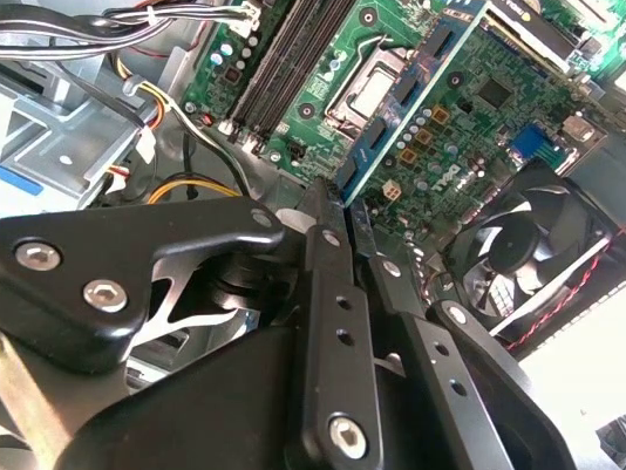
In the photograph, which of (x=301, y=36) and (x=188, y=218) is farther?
(x=301, y=36)

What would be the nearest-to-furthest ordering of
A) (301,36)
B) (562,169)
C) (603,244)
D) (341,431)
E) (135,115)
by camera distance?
(341,431) → (603,244) → (135,115) → (301,36) → (562,169)

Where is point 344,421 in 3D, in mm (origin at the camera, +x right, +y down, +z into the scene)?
(5, 27, 68)

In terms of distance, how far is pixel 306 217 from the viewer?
0.474ft

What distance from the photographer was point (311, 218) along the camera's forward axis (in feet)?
0.477

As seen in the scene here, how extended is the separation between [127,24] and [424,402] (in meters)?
0.256

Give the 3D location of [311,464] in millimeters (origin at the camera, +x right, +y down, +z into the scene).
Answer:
(0, 31, 61)

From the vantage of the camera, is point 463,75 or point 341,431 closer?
point 341,431

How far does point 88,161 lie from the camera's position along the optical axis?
0.236 m

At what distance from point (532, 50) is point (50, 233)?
0.254 m

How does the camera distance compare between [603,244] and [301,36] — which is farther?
[301,36]

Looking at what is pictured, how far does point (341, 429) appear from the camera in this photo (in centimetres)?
6.6

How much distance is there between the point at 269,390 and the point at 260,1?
272 mm

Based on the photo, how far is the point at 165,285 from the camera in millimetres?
97

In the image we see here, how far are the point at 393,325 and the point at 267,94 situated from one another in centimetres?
25.8

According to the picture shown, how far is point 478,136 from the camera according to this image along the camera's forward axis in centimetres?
34.9

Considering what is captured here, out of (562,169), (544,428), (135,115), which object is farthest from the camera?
(562,169)

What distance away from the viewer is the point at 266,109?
0.332 metres

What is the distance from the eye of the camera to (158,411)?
63 mm

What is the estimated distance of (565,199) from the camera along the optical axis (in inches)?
10.71

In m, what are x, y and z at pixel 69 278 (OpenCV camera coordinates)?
(-0.039, 0.007, 0.072)

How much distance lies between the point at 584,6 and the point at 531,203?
0.412 ft

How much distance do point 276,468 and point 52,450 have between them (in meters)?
0.031
